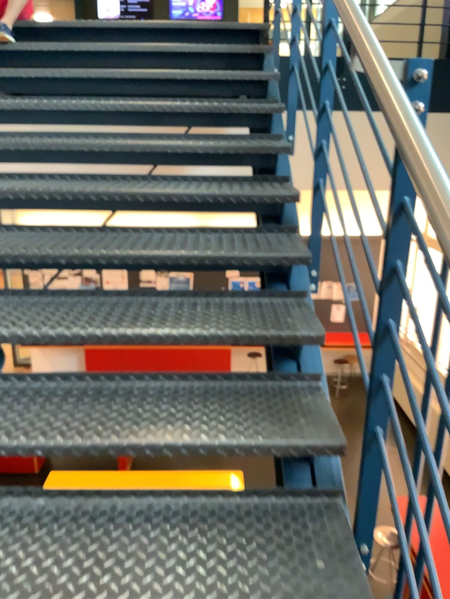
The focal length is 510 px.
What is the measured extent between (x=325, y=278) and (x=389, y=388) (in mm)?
634

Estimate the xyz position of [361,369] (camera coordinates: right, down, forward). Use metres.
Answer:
(0.35, 0.19, 1.28)

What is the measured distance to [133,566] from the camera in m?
1.08

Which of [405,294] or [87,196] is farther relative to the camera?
[87,196]

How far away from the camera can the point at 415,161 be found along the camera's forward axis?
25.2 inches

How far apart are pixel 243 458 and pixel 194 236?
0.90m

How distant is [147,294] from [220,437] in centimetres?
61

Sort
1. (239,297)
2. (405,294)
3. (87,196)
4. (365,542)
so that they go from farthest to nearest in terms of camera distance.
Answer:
(87,196) > (239,297) > (365,542) > (405,294)

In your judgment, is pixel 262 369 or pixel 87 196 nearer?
pixel 262 369

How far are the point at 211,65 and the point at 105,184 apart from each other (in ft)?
4.21

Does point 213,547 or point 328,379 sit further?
point 328,379

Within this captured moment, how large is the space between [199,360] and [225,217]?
65 centimetres

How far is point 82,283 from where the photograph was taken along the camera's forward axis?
175cm

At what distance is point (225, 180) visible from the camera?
2.20m

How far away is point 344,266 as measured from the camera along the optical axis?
1545mm

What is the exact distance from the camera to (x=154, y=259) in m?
1.74

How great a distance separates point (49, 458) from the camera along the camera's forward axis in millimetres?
1237

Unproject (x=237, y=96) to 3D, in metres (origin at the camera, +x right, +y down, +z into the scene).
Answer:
(0.07, -1.07, 2.75)

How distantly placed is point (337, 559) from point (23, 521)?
0.73m

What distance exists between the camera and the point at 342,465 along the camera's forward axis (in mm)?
1304

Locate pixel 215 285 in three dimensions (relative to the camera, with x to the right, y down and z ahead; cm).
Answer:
(-3, -3, 180)

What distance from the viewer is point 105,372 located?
1.50 meters

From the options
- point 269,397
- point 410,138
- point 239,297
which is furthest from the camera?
point 239,297
